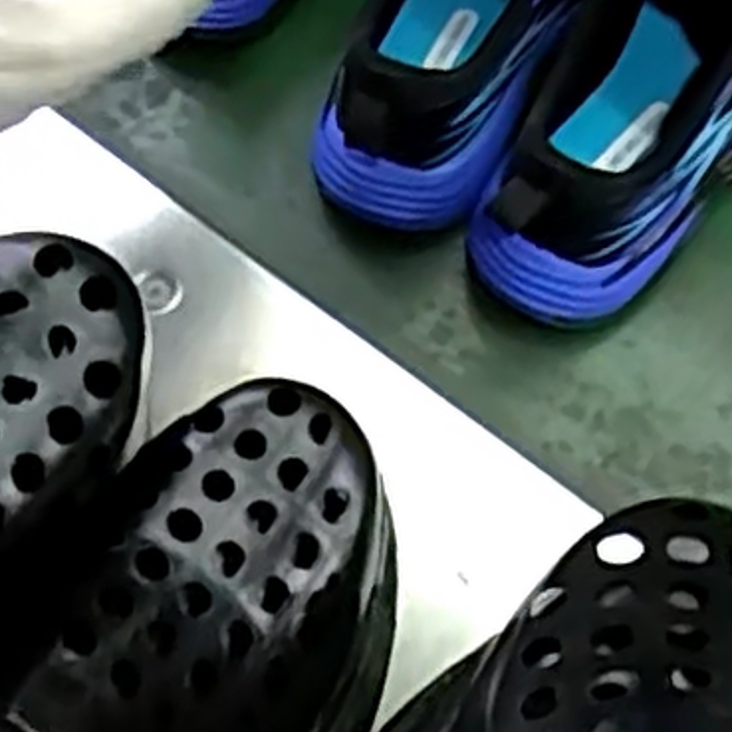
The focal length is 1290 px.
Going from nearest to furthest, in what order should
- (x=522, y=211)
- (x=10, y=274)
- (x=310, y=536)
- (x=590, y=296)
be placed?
(x=10, y=274) < (x=310, y=536) < (x=522, y=211) < (x=590, y=296)

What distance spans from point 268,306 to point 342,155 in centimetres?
6.4

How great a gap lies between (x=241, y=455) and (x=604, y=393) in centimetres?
17.3

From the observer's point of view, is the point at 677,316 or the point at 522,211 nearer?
the point at 522,211

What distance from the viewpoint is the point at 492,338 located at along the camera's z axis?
1.585ft

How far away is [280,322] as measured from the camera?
466 millimetres

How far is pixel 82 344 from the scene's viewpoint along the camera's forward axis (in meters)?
0.307

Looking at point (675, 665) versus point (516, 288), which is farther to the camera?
point (516, 288)

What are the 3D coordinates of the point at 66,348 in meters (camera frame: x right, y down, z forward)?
(-0.071, -0.005, 0.306)

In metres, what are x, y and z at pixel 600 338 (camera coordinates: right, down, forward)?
(0.087, -0.011, 0.481)

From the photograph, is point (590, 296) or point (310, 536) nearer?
point (310, 536)

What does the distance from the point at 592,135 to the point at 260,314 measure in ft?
0.473

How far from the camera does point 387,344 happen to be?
0.476m

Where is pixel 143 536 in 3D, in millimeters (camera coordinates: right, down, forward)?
(-56, 42, 329)

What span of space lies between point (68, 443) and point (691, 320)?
0.872ft

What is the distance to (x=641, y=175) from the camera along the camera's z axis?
43.0cm

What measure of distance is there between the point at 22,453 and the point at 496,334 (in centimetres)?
22.8

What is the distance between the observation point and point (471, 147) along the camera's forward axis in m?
0.470

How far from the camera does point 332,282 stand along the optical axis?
1.614ft

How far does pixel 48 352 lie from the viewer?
306mm

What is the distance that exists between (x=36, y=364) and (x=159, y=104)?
246 millimetres

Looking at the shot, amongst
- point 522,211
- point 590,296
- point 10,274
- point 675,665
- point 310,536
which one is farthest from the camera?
point 590,296

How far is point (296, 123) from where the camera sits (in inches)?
20.80
